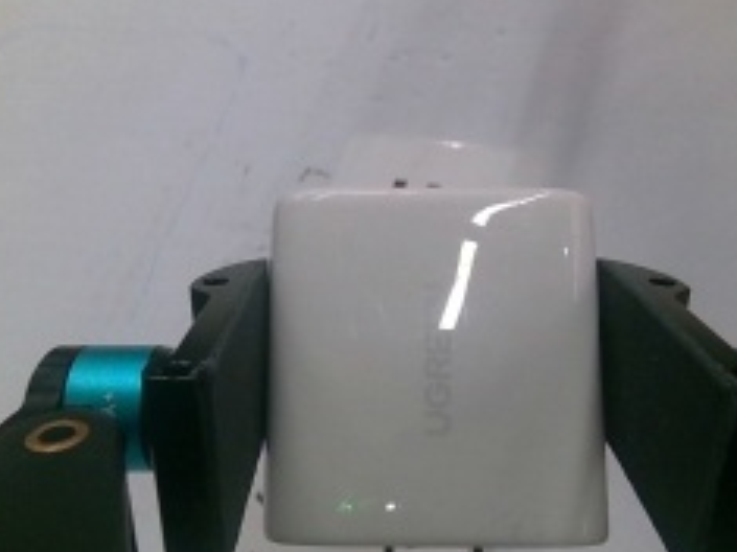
<question>Please report the distance between the lens and the spot at (167, 374). Use centimetres.</question>
<answer>7.3</answer>
<question>What distance is the spot at (374, 180) from the camera at, in centimetres?</question>
<answer>28.6</answer>
<question>How far from the camera would you say the spot at (534, 493) is, in centimetres?</question>
<answer>8.9</answer>
<question>Quick one: depth of the spot at (506, 293), in centimetres?</question>
<answer>9.4</answer>
<question>How far do you reckon the spot at (374, 180) is from the spot at (327, 36), in centimetres?</question>
<answer>13.0</answer>
